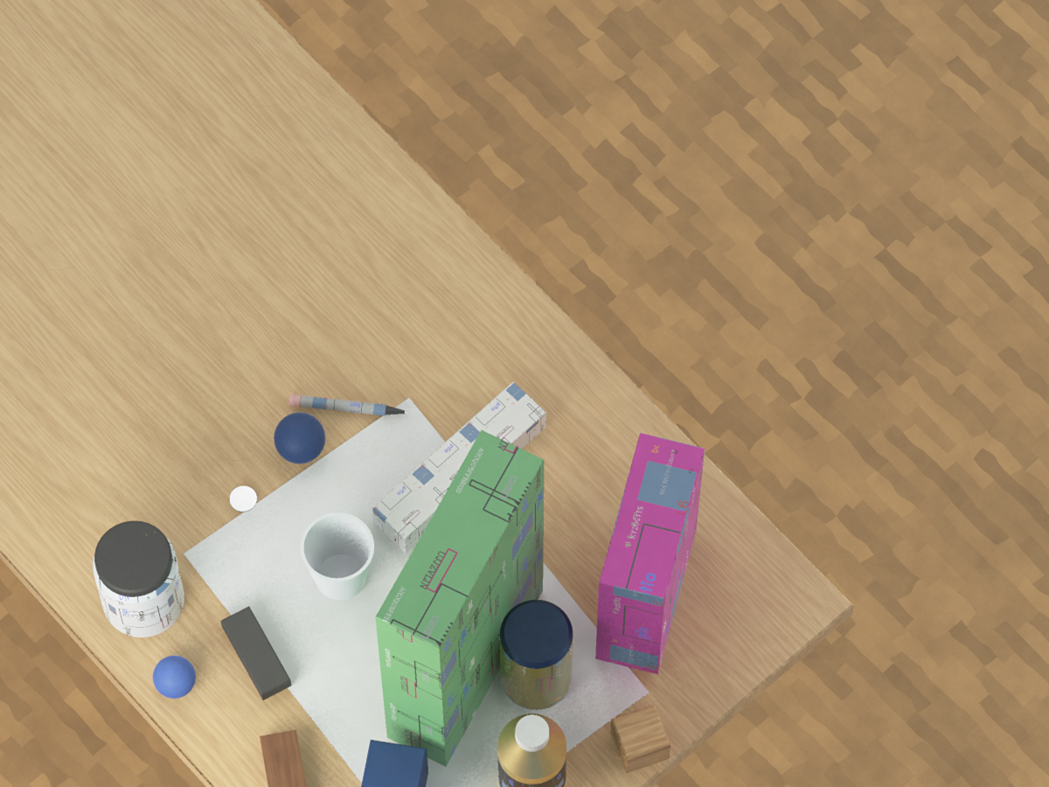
Question: Is the ball at (299, 438) less than 6 feet away from where the picture was taken? Write 1 for yes and 0 for no.
Answer: 0

Question: Q: distance between point (204, 297) and the ball at (299, 438)?
Answer: 0.7 feet

Question: Distance between the box at (649, 553) and point (646, 630) please
Answer: 0.3 feet

Question: How much distance separates the camera from the block at (256, 653)?
Answer: 12.4 feet

Question: Distance of the box at (649, 553) from camera < 5 feet? Write 1 for yes and 0 for no.
Answer: 0

Question: Quick one: depth of point (424, 769)?
Answer: 12.2 feet

Question: Looking at this photo, what's the depth of point (410, 706)?
Answer: 12.0 feet

